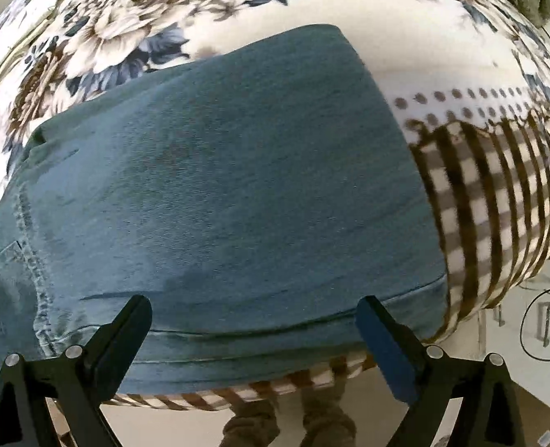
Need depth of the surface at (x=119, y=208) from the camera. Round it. 17cm
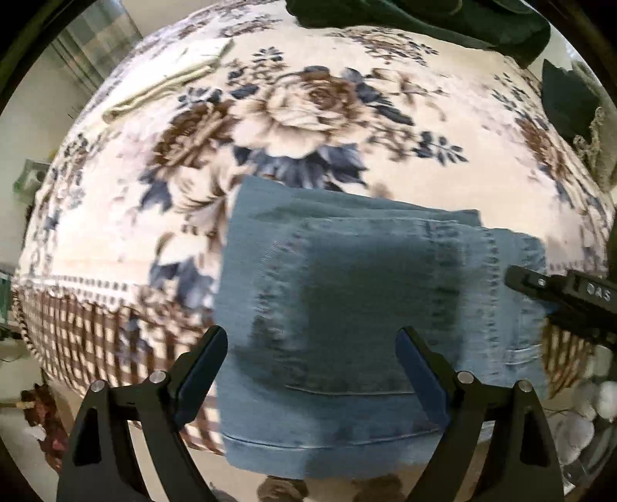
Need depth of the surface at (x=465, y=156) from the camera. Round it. 24cm
